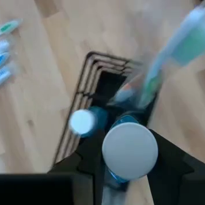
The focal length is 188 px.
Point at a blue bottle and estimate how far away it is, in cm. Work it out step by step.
Location: (124, 155)
Edge pixels: (106, 162), (151, 133)
Size in the image = √((151 − 106)² + (162 − 133)²) = 54 px
Actual size ≈ 2.2 cm
Depth = focal length × actual size / size in the image = 188 × 2.2 / 54 = 7.7 cm
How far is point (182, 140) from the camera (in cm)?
25.4
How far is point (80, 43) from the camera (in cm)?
28.9
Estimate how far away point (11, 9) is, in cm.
31.4
